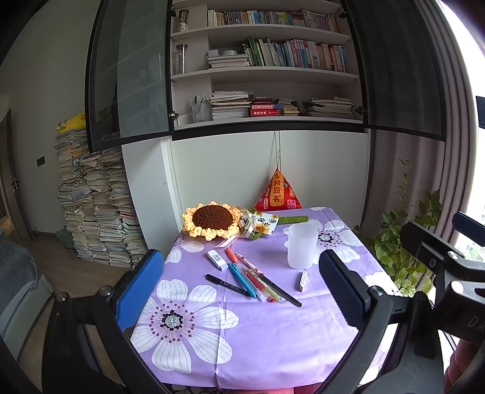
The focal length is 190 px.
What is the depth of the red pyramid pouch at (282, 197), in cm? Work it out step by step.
Actual size ≈ 17.0 cm
Edge pixels: (266, 188), (300, 208)
Size in pixels = √((300 − 266)² + (208 − 188)²) = 39 px
Depth = focal length × actual size / size in pixels = 190 × 17.0 / 39 = 82.8 cm
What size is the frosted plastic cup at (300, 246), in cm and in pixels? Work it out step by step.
Actual size ≈ 11.8 cm
Edge pixels: (295, 269), (306, 221)
Size in pixels = √((306 − 295)² + (269 − 221)²) = 49 px
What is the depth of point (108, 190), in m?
0.91
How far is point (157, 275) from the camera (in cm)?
9.6
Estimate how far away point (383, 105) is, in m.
0.64
